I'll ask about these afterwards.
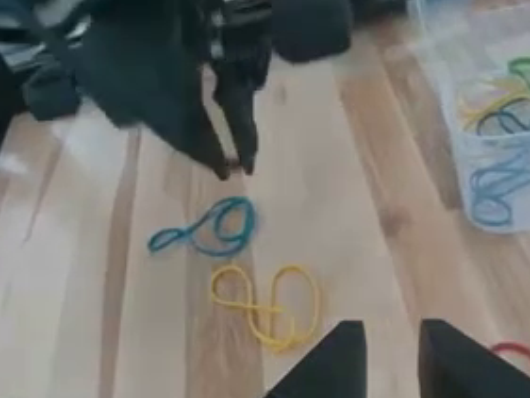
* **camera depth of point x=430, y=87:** 0.50m
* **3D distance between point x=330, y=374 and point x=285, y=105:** 0.47m
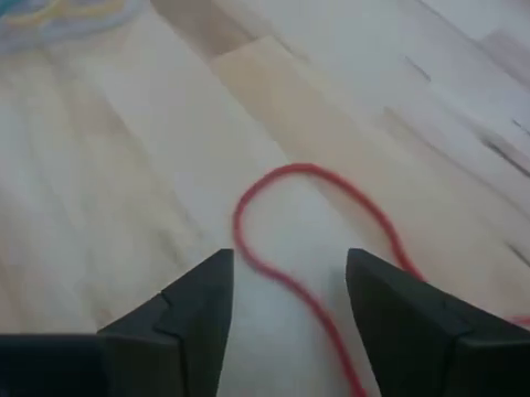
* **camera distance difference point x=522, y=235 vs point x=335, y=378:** 0.03m
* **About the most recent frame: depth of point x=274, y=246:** 0.12m
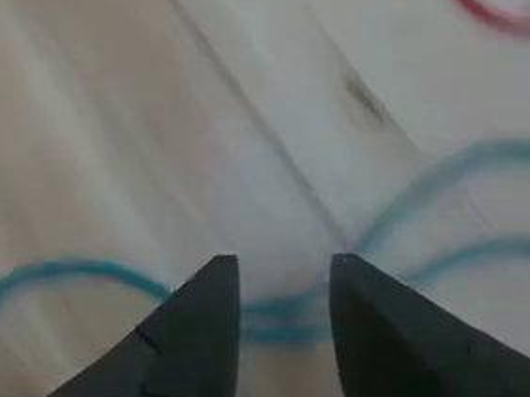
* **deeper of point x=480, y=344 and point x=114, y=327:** Point x=114, y=327
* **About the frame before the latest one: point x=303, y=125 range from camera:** 0.15m
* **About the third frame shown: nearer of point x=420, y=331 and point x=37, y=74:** Point x=420, y=331
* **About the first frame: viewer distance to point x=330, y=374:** 0.08m
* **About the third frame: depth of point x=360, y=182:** 0.14m
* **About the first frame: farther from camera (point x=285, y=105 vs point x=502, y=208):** Point x=285, y=105
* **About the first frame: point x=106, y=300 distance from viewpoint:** 0.42m
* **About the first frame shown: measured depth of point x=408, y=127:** 0.47m
